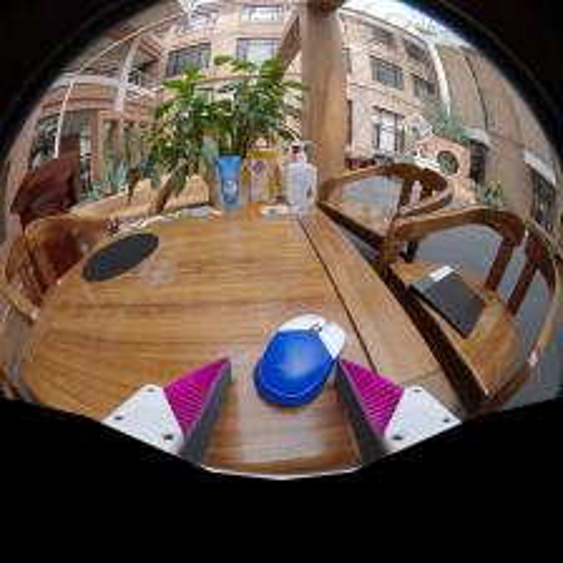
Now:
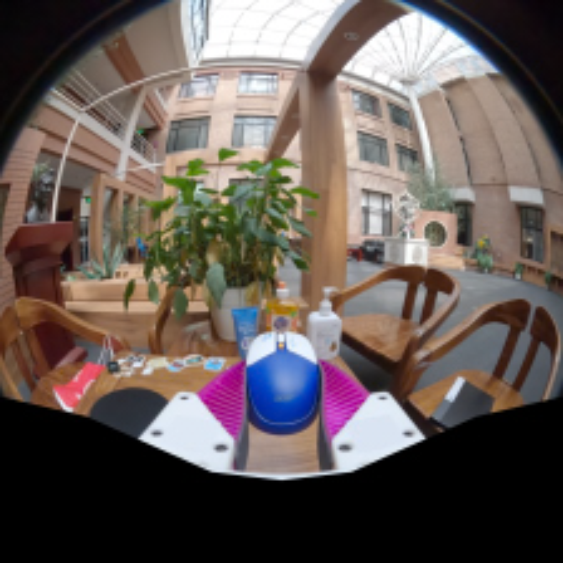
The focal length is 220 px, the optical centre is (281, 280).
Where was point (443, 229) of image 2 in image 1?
[456, 160]
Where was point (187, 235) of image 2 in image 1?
[186, 124]
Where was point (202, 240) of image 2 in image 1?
[199, 125]
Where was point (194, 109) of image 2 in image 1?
[193, 39]
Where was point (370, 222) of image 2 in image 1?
[382, 138]
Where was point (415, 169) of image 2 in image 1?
[431, 99]
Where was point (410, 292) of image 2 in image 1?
[405, 188]
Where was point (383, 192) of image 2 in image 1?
[396, 112]
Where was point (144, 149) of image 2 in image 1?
[142, 80]
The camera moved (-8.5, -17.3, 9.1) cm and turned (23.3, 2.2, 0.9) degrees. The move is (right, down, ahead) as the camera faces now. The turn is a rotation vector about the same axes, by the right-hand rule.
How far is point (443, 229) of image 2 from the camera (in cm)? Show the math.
In image 1: (456, 160)
Lens distortion: too large to triangulate
Depth by eye ≈ 557.8 cm
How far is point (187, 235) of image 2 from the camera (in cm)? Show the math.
In image 1: (186, 124)
Lens distortion: too large to triangulate
Depth by eye ≈ 87.7 cm
